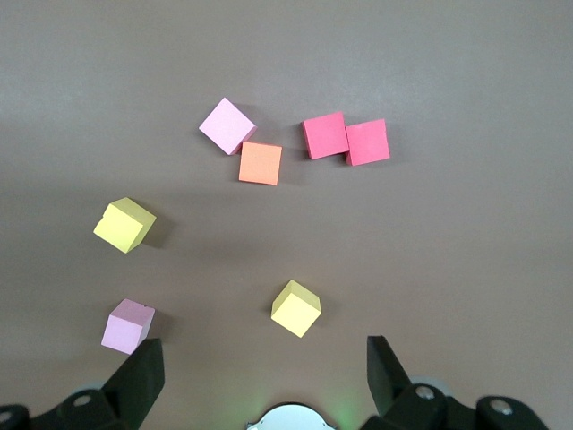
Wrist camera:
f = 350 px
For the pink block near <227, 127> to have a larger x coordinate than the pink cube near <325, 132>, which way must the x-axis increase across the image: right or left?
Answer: Left.
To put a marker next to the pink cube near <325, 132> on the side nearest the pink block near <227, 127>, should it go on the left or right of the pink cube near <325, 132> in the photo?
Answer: Left.
